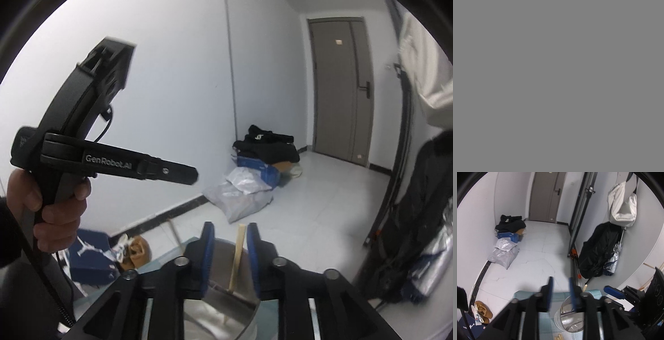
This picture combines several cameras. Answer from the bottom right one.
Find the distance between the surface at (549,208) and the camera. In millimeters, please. approx. 1902 millimeters
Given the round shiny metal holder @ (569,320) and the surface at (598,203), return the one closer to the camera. the round shiny metal holder @ (569,320)
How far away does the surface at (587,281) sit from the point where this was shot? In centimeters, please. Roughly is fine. approx. 76 centimeters
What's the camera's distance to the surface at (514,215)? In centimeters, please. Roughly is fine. approx. 128 centimeters
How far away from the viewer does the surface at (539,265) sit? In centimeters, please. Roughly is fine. approx. 99 centimeters
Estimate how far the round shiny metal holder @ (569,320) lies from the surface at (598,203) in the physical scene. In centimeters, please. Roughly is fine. approx. 101 centimeters
